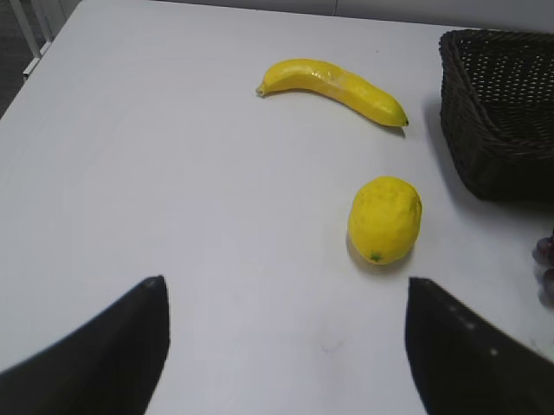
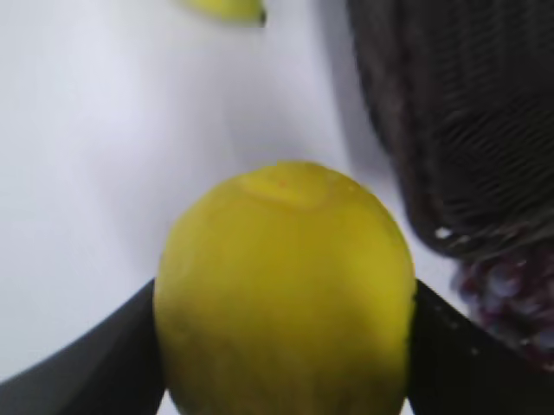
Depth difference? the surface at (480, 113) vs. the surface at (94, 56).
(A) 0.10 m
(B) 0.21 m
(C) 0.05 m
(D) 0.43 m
C
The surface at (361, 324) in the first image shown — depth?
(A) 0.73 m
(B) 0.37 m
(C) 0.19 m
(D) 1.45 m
B
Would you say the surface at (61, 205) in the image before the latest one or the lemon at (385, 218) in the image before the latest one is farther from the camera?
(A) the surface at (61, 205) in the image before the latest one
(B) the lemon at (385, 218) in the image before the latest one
A
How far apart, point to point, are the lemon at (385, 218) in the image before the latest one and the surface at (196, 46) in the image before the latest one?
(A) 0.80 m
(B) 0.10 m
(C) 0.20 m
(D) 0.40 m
D
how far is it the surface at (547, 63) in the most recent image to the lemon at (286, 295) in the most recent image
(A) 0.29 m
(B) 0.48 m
A
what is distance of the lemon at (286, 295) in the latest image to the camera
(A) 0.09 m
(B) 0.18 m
A
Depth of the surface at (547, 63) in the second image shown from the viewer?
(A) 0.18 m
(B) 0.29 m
B
